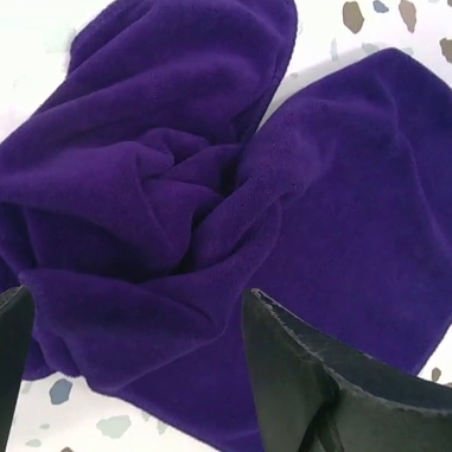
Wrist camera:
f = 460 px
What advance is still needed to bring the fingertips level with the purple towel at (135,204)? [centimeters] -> 6.0
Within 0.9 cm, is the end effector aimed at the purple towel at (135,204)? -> no
